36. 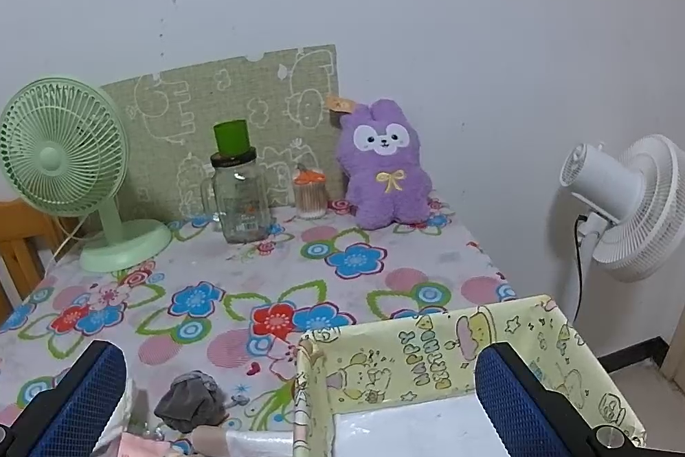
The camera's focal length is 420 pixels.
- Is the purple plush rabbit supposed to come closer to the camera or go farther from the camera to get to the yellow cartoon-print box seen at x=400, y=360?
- Closer
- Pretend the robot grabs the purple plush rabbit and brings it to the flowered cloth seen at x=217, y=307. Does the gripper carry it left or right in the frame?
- Left
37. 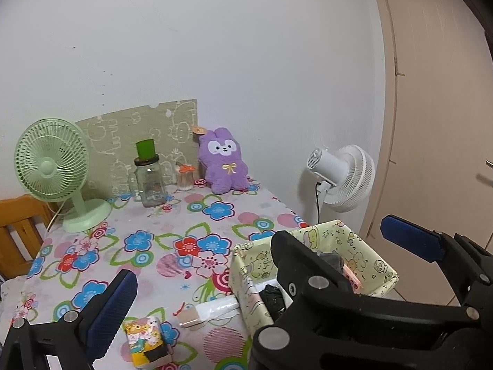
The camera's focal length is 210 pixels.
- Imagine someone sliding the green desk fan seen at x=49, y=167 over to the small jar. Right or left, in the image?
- Right
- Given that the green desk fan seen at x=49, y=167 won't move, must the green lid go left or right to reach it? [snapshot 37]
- Left
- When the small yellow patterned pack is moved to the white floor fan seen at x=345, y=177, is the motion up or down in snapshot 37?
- Up
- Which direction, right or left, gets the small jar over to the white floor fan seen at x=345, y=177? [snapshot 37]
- Right
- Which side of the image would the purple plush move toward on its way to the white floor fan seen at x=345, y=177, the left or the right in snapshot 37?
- Right
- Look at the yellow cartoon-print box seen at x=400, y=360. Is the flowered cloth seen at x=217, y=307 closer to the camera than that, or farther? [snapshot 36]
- Farther
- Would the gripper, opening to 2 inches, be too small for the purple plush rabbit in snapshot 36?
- Yes
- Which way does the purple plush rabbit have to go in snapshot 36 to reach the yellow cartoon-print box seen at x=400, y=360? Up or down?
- Down
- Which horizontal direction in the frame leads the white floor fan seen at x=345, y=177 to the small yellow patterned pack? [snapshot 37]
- Left
